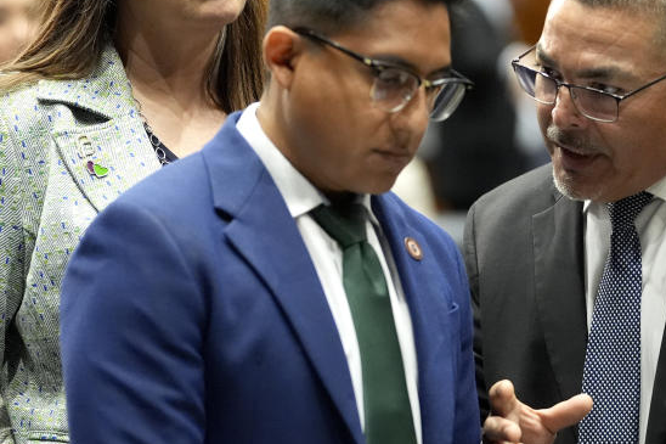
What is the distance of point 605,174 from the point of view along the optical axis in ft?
15.3

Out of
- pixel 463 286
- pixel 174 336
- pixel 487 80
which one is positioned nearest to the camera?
pixel 174 336

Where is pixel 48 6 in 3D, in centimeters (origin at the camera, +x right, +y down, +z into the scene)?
(-43, -32, 485)

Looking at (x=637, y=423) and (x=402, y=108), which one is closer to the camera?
(x=402, y=108)

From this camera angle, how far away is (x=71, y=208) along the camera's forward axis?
14.5 ft

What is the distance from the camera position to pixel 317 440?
3660 mm

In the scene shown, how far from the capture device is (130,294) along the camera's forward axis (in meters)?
3.59

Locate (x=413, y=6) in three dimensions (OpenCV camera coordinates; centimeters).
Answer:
(9, -25, 368)

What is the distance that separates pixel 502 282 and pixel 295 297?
1.34 meters

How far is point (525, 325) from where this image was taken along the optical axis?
16.0ft

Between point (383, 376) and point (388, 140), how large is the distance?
0.28 metres

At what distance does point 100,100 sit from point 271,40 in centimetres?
98

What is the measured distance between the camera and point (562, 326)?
4770 mm

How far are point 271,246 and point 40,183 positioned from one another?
2.75 feet

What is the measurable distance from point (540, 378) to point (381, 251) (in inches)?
34.6

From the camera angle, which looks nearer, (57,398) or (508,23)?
(57,398)

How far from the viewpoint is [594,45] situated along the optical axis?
4.57 meters

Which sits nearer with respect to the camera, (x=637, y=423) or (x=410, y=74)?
(x=410, y=74)

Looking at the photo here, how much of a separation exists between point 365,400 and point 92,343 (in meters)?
0.35

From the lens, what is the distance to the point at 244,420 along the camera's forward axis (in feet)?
12.0

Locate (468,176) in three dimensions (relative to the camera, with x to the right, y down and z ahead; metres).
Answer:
(0.54, -0.18, 12.81)

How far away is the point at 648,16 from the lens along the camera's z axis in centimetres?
459

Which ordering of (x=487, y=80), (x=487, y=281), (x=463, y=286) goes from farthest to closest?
(x=487, y=80)
(x=487, y=281)
(x=463, y=286)
